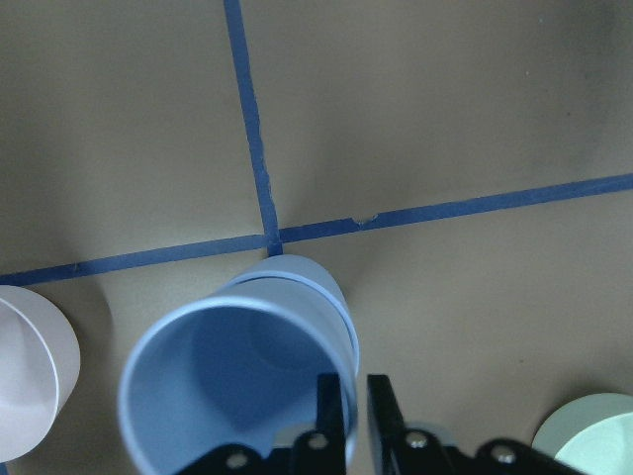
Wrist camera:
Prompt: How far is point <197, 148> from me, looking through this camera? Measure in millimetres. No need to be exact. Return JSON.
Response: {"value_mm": 298}

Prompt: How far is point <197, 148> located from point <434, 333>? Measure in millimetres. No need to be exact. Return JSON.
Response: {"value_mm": 199}

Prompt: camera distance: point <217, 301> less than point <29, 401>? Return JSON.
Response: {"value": true}

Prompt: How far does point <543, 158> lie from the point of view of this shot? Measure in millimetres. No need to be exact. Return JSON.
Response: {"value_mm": 287}

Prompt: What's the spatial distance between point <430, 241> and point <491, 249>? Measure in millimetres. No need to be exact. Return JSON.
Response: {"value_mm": 39}

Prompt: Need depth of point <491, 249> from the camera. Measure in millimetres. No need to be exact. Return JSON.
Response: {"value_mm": 298}

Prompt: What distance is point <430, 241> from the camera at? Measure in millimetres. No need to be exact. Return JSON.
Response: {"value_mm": 299}

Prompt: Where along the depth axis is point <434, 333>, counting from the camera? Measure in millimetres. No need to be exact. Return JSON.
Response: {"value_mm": 310}

